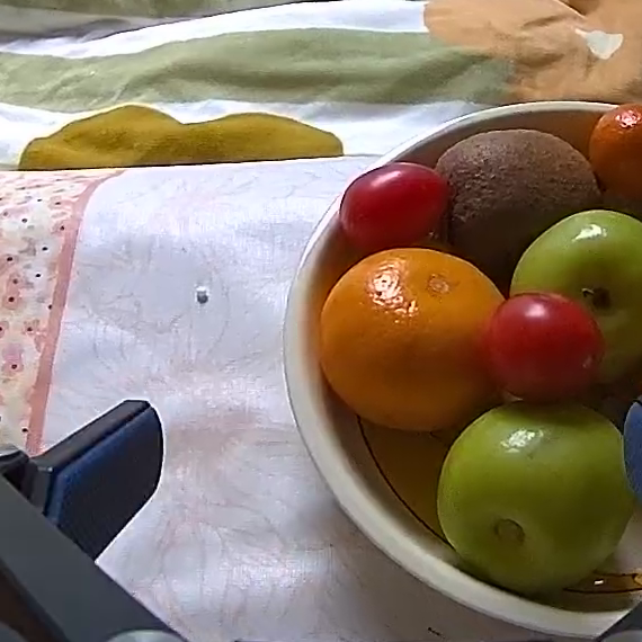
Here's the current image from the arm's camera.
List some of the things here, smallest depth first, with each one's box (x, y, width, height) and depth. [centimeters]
- green apple: [437, 402, 197, 193], 20.5 cm
- red tomato: [482, 293, 122, 108], 22.0 cm
- orange fruit: [319, 248, 183, 183], 23.9 cm
- red tomato: [339, 162, 109, 91], 27.1 cm
- brown kiwi: [436, 128, 163, 163], 27.9 cm

